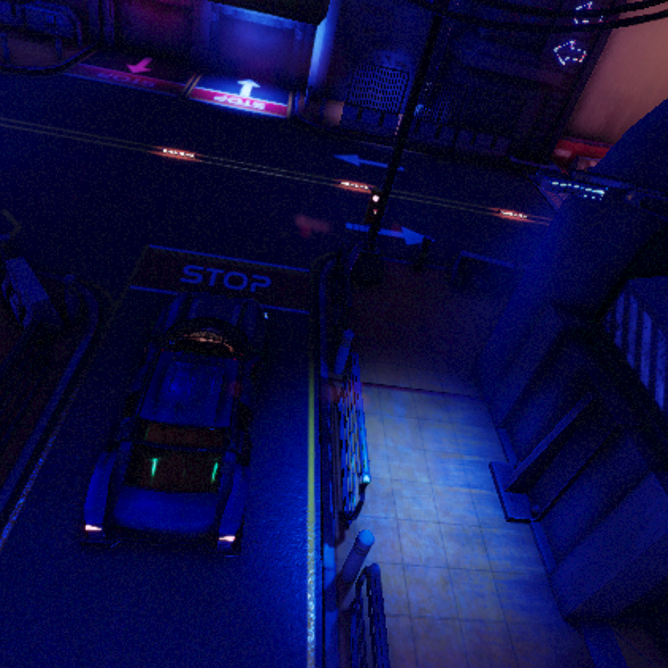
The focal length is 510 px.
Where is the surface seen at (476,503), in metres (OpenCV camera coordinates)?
(2.41, 2.84, 8.89)

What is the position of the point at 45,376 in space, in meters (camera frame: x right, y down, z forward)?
(-5.03, 0.71, 8.82)

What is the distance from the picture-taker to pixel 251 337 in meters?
9.19

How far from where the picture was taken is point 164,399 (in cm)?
707

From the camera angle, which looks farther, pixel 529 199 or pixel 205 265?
pixel 529 199

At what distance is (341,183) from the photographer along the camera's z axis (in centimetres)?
1792

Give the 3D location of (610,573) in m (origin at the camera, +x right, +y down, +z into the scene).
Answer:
(3.59, 3.09, 6.93)

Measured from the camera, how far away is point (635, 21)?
24.2ft

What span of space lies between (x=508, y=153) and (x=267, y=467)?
20483 mm

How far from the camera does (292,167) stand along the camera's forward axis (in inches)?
716

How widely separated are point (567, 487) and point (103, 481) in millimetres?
6753

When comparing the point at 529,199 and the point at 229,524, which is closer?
the point at 229,524

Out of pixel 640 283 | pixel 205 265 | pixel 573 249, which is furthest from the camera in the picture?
pixel 205 265

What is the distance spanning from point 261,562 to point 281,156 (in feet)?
49.4

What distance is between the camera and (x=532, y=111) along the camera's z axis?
22484 mm

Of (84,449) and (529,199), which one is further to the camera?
(529,199)

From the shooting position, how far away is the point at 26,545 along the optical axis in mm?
7048

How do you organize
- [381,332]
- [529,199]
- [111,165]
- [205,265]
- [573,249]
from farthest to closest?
[529,199]
[111,165]
[205,265]
[381,332]
[573,249]

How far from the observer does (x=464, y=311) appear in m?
13.2

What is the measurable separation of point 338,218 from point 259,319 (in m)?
7.24

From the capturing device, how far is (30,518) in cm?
731

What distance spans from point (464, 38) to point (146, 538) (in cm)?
2387

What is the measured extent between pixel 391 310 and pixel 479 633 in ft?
23.1
